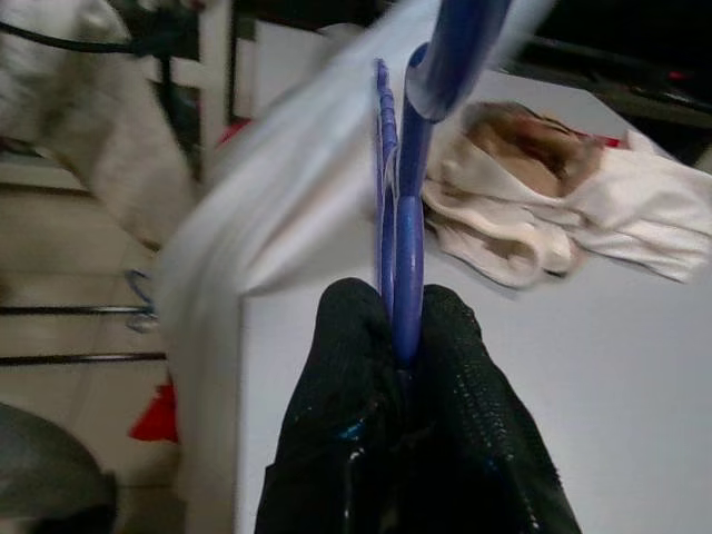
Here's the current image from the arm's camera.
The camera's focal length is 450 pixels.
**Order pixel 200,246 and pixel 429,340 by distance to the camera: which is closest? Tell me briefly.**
Going with pixel 429,340.

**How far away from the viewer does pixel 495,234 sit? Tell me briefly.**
37.3 centimeters from the camera.

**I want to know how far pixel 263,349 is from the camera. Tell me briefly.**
About 28.4 centimeters from the camera.

